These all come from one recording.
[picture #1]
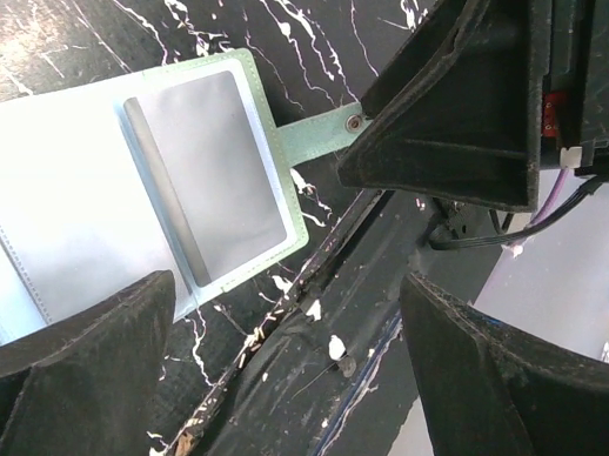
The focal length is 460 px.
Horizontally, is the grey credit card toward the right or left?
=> left
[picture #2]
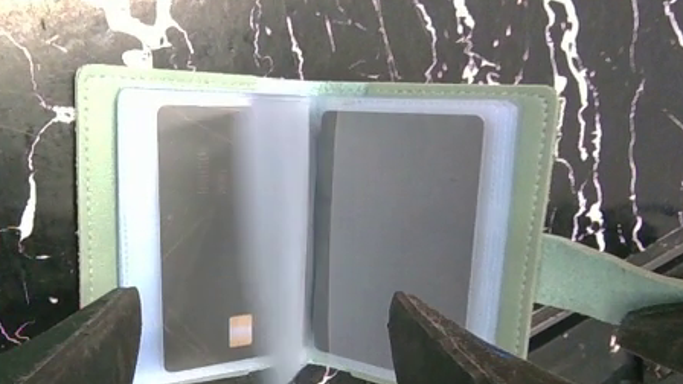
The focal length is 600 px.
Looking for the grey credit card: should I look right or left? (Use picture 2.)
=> left
